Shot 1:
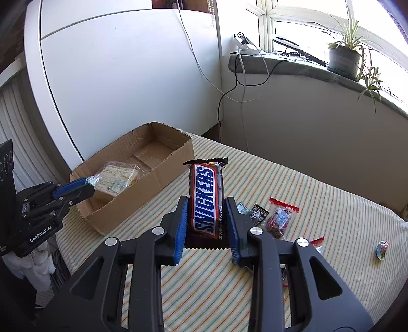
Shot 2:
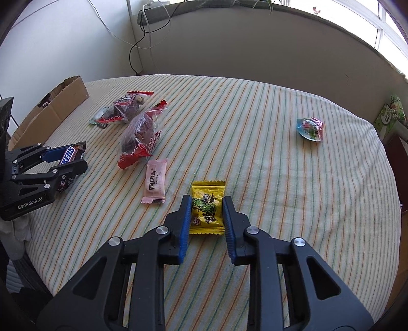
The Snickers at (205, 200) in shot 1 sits 108mm from the camera.
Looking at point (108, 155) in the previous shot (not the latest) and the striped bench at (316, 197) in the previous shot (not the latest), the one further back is point (108, 155) in the previous shot (not the latest).
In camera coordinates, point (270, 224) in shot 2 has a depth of 109mm.
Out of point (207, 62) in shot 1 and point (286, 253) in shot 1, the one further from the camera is point (207, 62) in shot 1.
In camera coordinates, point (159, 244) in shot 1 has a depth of 70mm.
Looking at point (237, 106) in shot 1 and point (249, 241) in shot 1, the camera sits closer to point (249, 241) in shot 1.
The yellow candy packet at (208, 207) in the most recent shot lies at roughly 115mm from the camera.
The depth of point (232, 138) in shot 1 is 749mm.
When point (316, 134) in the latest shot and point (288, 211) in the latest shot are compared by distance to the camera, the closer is point (288, 211) in the latest shot.
